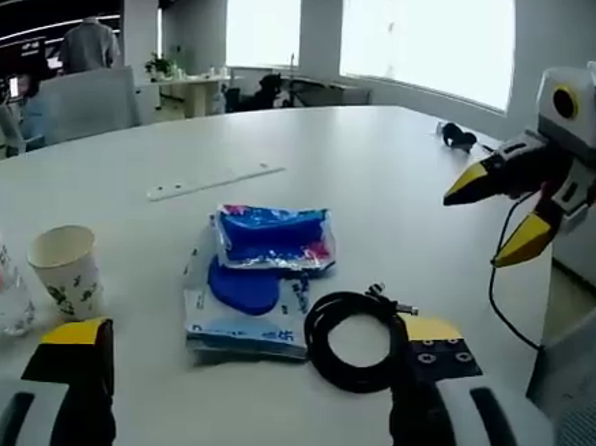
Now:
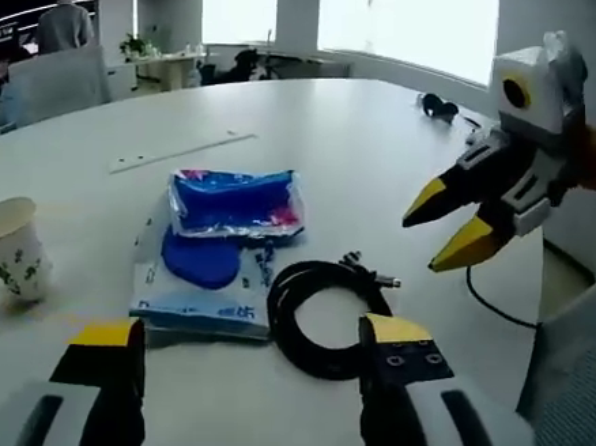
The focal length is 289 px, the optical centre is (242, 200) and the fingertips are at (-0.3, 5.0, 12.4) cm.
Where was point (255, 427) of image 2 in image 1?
[294, 433]
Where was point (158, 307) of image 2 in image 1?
[210, 331]
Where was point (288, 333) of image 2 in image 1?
[322, 354]
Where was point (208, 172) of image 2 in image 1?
[249, 207]
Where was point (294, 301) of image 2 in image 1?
[327, 325]
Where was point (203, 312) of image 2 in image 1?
[249, 334]
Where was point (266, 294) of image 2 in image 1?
[302, 319]
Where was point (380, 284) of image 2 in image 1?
[400, 311]
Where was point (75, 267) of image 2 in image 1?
[125, 290]
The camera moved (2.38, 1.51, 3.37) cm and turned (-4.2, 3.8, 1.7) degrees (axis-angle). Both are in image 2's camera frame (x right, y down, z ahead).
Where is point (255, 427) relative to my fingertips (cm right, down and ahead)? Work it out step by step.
Same point in image 1: (294, 433)
Lens distortion: too large to triangulate
Depth ~ 13.9 cm
Right of the camera ~ 0.8 cm
Down from the camera ~ 14.2 cm
From the fingertips = (right, down, depth) - fingertips = (0.8, 14.2, 13.9) - (-0.3, 5.0, 12.4) = (1.1, 9.2, 1.5) cm
Would the fingertips close on that exact spot? no
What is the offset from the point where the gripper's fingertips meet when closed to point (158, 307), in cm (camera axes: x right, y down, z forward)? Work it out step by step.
Same point in image 1: (210, 331)
Lens distortion: too large to triangulate
Depth ~ 19.3 cm
Right of the camera ~ -6.1 cm
Down from the camera ~ 7.8 cm
From the fingertips = (right, down, depth) - fingertips = (-6.1, 7.8, 19.3) - (-0.3, 5.0, 12.4) = (-5.8, 2.8, 6.9) cm
Would the fingertips close on that exact spot? no
